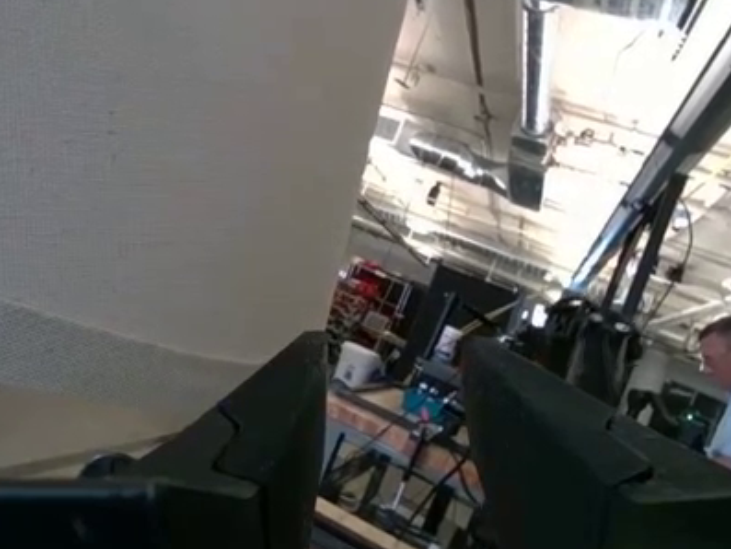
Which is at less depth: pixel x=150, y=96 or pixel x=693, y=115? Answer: Of the two, pixel x=150, y=96 and pixel x=693, y=115, the one nearest the camera is pixel x=150, y=96.
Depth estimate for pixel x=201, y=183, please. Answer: From the lens, pixel x=201, y=183 is about 14.5 cm away.
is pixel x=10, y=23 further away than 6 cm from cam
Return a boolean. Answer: True
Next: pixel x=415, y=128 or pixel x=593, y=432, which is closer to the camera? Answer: Comparing how far pixel x=415, y=128 and pixel x=593, y=432 are from the camera, the nearer is pixel x=593, y=432.
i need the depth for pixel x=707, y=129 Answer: Seen from the camera, pixel x=707, y=129 lies at a depth of 240.0 cm.
